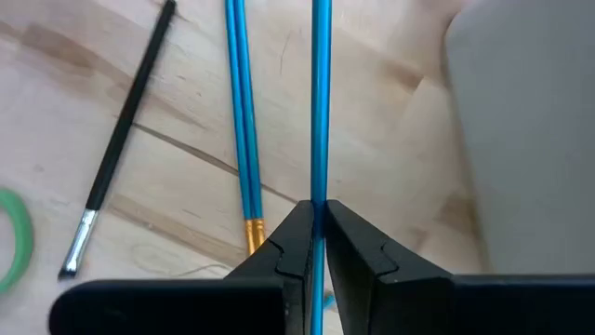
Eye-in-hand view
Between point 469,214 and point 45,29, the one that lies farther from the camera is point 469,214.
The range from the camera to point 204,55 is 144 mm.
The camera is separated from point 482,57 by 156 mm.
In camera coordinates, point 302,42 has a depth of 148 mm.
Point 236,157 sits 150 mm from the camera.
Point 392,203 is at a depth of 159 mm.
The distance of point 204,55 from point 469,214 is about 160 mm.
